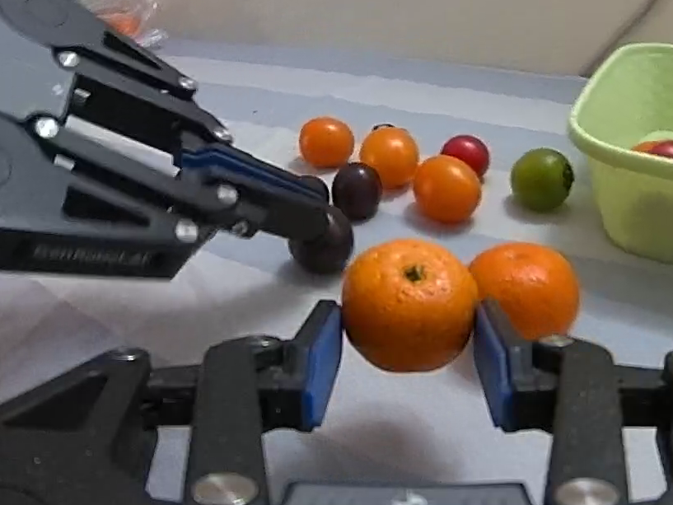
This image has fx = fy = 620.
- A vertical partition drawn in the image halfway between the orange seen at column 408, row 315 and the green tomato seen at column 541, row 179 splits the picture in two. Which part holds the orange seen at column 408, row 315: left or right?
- left
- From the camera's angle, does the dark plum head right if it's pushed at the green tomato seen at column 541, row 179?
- yes
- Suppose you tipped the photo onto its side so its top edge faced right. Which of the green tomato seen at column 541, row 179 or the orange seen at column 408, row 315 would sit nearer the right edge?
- the green tomato
